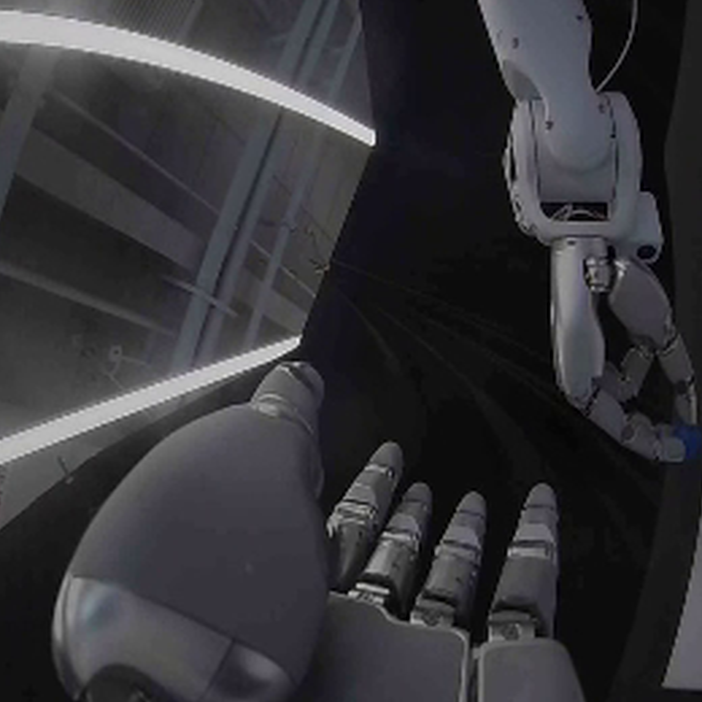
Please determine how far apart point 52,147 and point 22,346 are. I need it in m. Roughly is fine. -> 1.03 m
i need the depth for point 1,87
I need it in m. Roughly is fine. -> 1.11 m
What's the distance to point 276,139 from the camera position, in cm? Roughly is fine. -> 277 cm
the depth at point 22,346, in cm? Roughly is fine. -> 172 cm
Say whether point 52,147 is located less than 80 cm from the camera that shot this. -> no
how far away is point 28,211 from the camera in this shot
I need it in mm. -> 1491 mm
